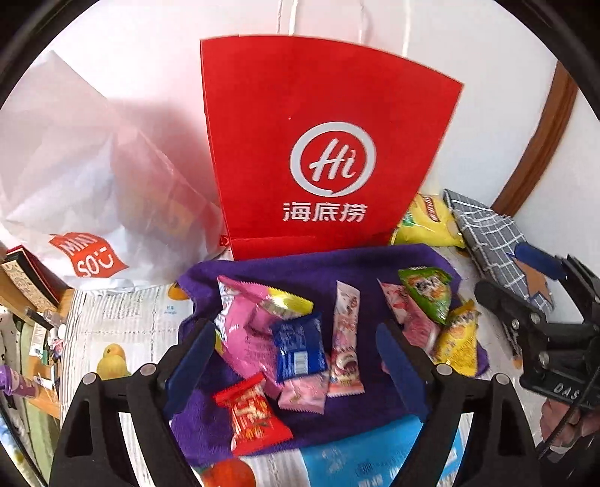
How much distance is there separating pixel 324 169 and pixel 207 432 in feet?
0.879

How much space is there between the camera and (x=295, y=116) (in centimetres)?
16.0

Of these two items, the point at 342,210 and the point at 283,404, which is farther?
the point at 342,210

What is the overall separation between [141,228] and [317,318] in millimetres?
189

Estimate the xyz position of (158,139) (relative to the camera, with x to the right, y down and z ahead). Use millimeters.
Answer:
(-173, -154, 226)

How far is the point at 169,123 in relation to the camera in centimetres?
21.5

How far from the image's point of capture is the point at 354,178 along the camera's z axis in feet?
0.717

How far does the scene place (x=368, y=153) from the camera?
196mm

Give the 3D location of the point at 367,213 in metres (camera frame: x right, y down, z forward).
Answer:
(0.085, -0.055, 0.259)

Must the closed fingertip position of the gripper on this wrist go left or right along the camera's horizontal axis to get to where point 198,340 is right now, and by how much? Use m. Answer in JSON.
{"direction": "left", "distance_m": 0.042}

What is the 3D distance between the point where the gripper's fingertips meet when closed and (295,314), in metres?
0.086

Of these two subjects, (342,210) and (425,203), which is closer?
(342,210)

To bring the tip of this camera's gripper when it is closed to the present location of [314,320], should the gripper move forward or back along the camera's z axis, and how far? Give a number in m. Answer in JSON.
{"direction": "forward", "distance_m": 0.078}

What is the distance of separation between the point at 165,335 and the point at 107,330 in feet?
0.326

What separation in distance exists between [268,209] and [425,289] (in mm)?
201

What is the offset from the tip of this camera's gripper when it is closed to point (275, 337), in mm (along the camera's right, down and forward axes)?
(-17, 34, 66)

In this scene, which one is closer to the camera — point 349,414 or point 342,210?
point 349,414

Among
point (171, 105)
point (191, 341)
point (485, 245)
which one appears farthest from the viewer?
point (485, 245)

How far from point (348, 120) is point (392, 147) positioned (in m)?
0.054

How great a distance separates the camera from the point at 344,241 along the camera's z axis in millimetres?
293

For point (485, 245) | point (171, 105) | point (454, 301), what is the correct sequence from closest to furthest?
point (171, 105)
point (454, 301)
point (485, 245)

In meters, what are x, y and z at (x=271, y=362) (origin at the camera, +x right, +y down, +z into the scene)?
(-0.022, 0.093, 0.197)

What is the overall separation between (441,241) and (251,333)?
34.0 centimetres

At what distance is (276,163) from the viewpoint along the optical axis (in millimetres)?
197

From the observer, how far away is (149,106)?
18.8cm

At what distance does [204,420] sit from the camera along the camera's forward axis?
0.522 feet

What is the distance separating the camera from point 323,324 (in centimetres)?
26.2
